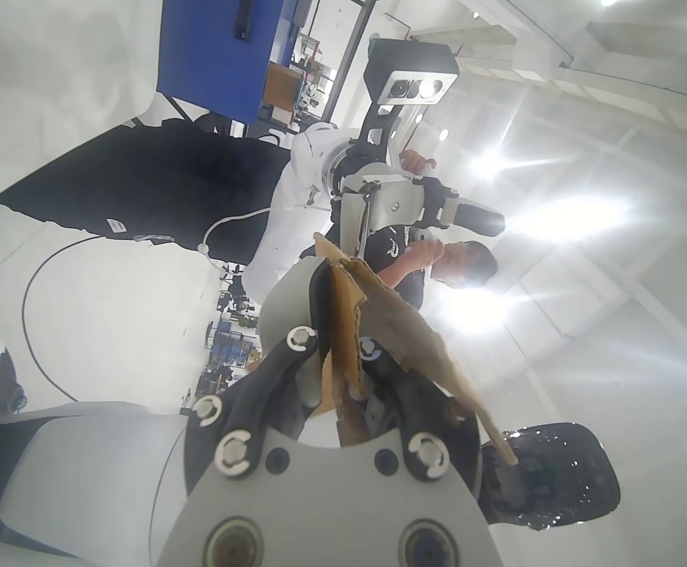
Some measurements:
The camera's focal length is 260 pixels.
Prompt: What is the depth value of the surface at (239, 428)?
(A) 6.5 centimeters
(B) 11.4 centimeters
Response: (A)

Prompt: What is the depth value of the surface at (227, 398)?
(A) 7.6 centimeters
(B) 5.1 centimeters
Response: (A)

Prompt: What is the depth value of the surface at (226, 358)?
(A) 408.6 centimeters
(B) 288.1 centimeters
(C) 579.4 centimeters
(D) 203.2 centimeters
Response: (C)

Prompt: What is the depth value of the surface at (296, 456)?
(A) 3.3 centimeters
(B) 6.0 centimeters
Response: (B)

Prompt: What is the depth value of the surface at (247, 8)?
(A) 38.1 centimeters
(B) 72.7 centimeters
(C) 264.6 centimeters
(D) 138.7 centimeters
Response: (A)

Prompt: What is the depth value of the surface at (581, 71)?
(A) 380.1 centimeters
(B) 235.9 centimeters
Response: (A)

